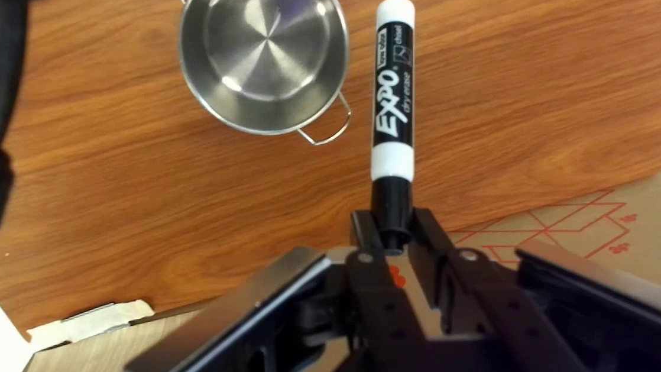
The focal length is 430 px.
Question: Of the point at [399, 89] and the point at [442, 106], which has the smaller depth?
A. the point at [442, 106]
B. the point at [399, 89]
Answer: B

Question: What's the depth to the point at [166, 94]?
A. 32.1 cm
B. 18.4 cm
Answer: A

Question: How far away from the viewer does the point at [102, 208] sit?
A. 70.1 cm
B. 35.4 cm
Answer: B

